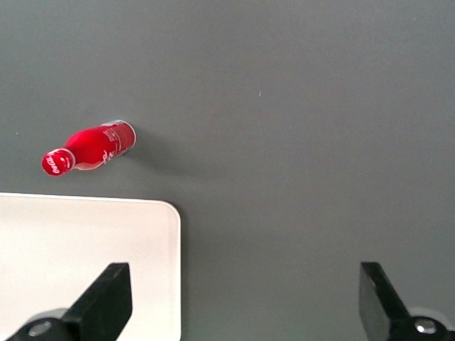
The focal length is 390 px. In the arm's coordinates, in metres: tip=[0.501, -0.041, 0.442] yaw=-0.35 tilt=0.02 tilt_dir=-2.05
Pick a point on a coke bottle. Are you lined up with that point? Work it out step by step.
Coke bottle: pixel (89, 148)
Where the gripper would land: (261, 128)
Gap right in the image ≈ -0.209 m
Gap up in the image ≈ -0.004 m
Image right, in the arm's axes = (cos(yaw), sin(yaw)) = (cos(-0.35), sin(-0.35)) = (0.939, -0.343)
Image up, in the arm's axes = (-sin(yaw), cos(yaw)) = (0.343, 0.939)
Move = gap right × image right + gap up × image up = -0.209 × (0.939, -0.343) + (-0.004) × (0.343, 0.939) = (-0.198, 0.068) m
Goal = tip + move = (0.501, -0.041) + (-0.198, 0.068) = (0.303, 0.027) m
Distance to move = √((-0.198)² + 0.068²) = 0.209 m
Lined up (within 0.02 m)? 0.209 ≥ 0.02, so no
